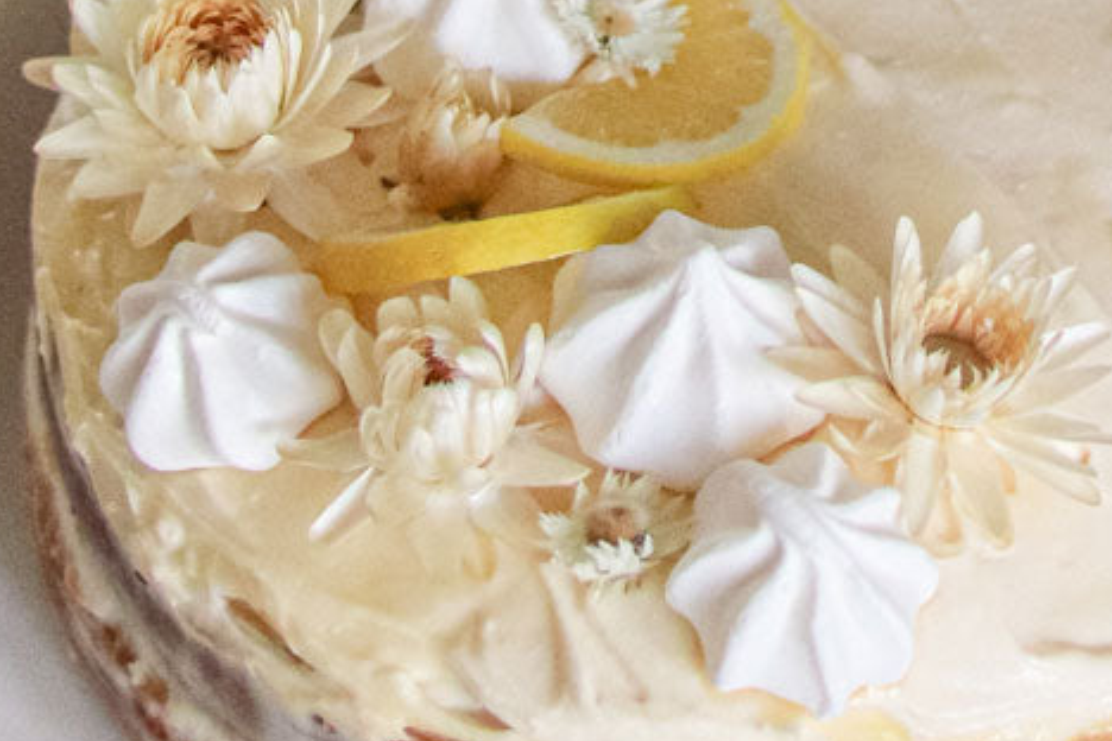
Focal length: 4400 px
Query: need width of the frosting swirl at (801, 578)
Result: The frosting swirl at (801, 578) is approximately 0.034 m in width.
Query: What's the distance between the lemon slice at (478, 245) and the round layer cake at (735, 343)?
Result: Taking depth into account, the lemon slice at (478, 245) and the round layer cake at (735, 343) are 0.037 m apart.
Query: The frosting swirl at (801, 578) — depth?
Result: The distance between the lens and the frosting swirl at (801, 578) is 0.554 m.
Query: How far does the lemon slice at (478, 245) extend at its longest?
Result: The maximum extent of the lemon slice at (478, 245) is roughly 0.047 m.
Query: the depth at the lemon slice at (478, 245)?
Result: The lemon slice at (478, 245) lies at roughly 0.583 m from the camera.
